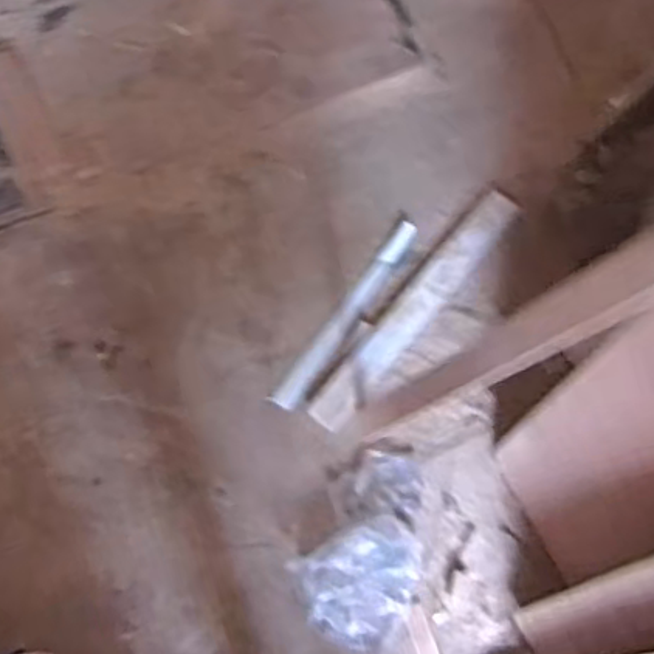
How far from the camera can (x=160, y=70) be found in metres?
1.921

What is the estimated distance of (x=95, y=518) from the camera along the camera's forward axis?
1543 mm

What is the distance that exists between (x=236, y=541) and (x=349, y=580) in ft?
0.663

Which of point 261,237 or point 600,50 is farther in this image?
point 600,50

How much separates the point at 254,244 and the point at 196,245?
11.5 centimetres

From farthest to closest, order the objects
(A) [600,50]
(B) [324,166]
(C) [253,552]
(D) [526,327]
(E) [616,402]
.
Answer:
(A) [600,50], (B) [324,166], (D) [526,327], (C) [253,552], (E) [616,402]

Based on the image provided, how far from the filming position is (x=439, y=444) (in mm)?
1632

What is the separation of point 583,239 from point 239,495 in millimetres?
831

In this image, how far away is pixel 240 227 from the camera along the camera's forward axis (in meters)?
1.782

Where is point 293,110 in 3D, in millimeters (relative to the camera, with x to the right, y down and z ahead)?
(-72, -450, 1916)

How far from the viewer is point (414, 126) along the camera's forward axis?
190.7 cm

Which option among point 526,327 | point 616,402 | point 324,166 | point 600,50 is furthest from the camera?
point 600,50

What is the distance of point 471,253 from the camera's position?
179.6 cm

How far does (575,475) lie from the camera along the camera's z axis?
56.06 inches

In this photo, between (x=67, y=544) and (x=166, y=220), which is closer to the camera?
(x=67, y=544)

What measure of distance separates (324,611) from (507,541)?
34.5 cm

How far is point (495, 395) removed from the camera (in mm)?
1660

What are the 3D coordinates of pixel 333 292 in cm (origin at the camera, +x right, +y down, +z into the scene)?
(1.2, -6.6, 175.2)

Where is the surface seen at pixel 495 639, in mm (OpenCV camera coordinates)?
(281, 522, 1483)

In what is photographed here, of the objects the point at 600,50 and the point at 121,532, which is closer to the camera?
the point at 121,532

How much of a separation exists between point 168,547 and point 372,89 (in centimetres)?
105.4

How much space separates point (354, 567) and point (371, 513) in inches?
4.11

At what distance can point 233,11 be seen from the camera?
201.8 centimetres
